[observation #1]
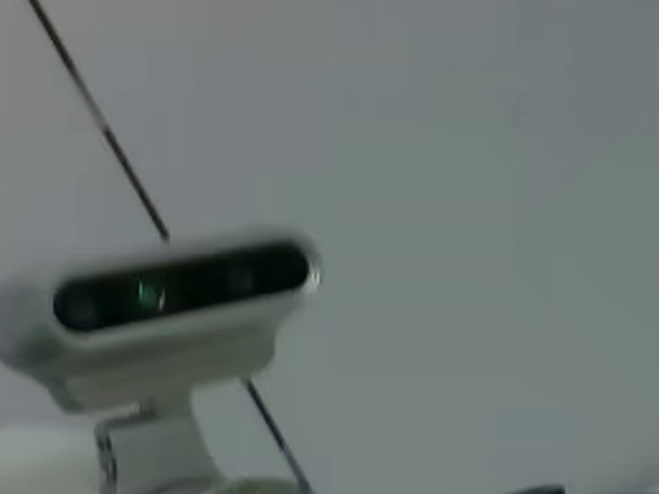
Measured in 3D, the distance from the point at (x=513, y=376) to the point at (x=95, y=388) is 46.7 centimetres.
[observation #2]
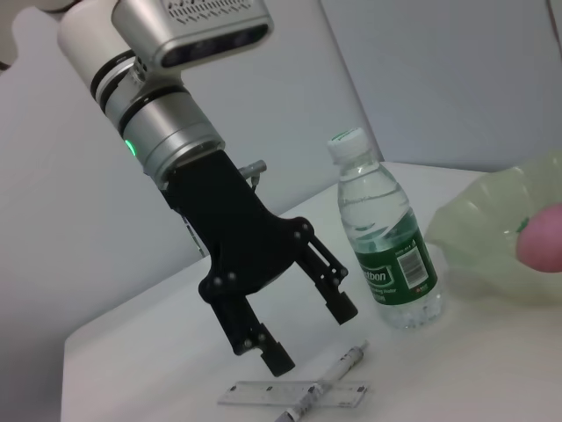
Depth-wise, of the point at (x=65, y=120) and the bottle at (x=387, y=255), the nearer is the bottle at (x=387, y=255).
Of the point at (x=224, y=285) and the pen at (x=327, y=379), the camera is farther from the pen at (x=327, y=379).
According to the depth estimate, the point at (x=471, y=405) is 35.9 centimetres from the camera.
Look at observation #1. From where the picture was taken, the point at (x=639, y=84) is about 87.5 centimetres away.
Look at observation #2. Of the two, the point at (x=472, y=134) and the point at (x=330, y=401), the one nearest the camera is the point at (x=330, y=401).
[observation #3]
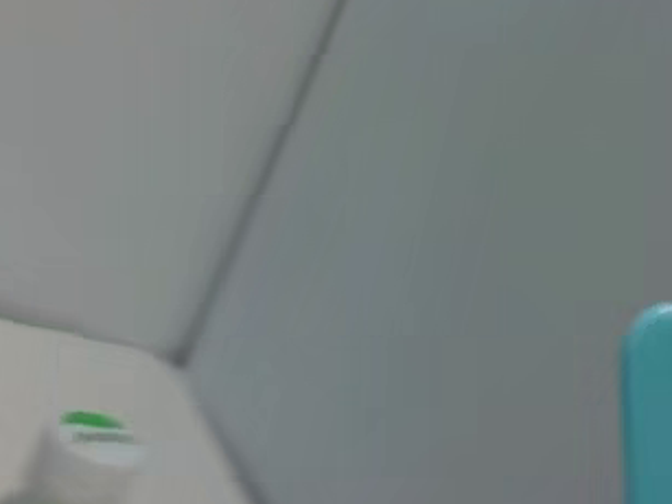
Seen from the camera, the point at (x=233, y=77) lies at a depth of 87.0 centimetres.
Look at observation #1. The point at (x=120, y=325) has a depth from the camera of 42.5 centimetres.
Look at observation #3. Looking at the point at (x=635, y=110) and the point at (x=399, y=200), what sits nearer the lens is the point at (x=635, y=110).
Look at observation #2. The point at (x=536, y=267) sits 42.2 centimetres from the camera.
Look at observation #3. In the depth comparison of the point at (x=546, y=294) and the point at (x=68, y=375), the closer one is the point at (x=546, y=294).
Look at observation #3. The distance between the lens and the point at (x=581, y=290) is 62.8 centimetres.
